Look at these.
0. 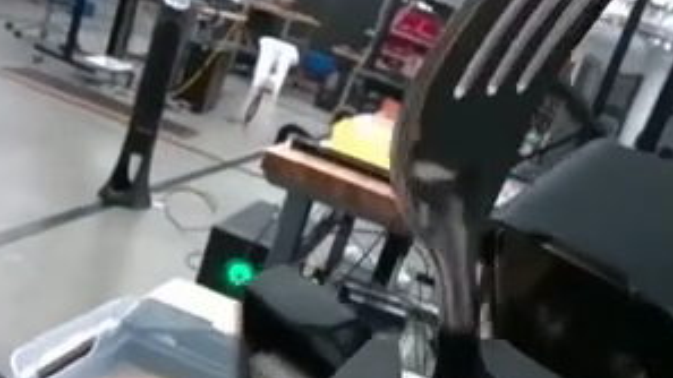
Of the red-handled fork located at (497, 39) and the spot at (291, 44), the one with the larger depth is the spot at (291, 44).
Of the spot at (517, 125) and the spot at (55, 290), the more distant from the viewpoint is the spot at (55, 290).
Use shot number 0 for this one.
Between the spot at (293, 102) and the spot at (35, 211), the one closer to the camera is the spot at (35, 211).
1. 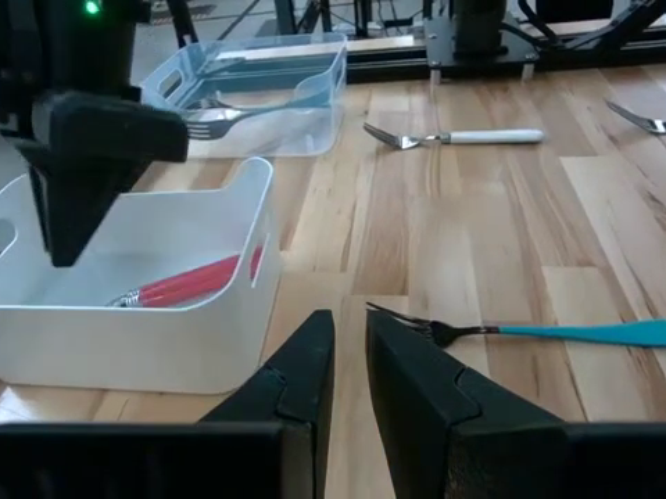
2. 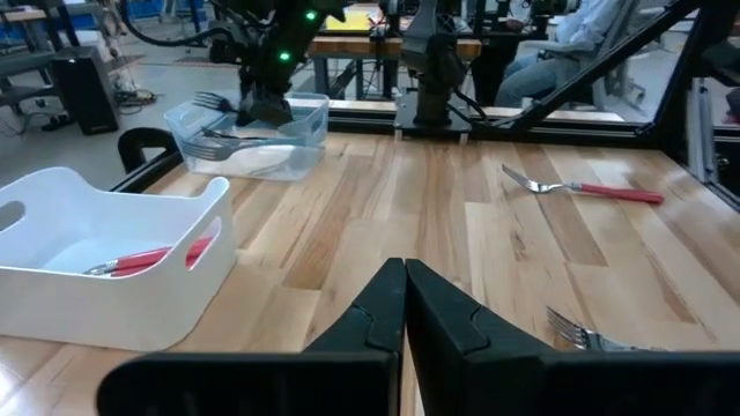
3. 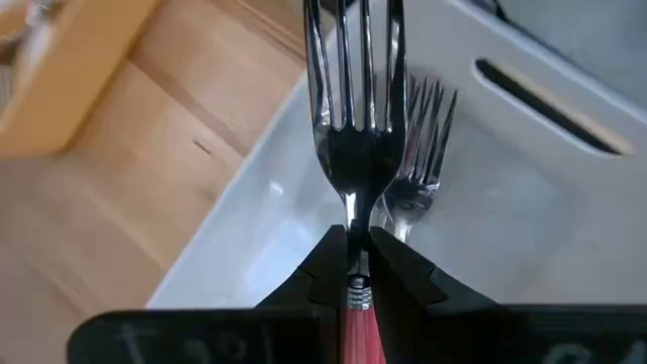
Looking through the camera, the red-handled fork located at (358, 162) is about 0.1m away.
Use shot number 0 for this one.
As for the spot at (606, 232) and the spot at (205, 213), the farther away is the spot at (205, 213).
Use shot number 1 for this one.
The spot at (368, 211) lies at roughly 0.4m from the camera.
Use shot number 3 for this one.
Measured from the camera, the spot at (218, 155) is 0.2m away.
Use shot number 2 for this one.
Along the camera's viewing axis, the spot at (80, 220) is 0.4m out.
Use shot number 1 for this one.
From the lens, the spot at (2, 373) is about 0.3m away.
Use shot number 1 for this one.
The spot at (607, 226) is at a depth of 0.3m.
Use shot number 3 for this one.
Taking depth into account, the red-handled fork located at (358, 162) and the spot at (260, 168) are 0.1m apart.
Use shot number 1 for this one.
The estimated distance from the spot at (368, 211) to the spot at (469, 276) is 0.1m.
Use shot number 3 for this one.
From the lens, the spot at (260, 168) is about 0.2m away.
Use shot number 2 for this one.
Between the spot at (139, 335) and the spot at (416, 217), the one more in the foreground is the spot at (139, 335).
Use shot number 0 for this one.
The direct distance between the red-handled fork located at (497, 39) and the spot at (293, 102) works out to 5.5m.
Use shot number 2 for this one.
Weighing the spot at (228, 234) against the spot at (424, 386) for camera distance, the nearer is the spot at (424, 386).
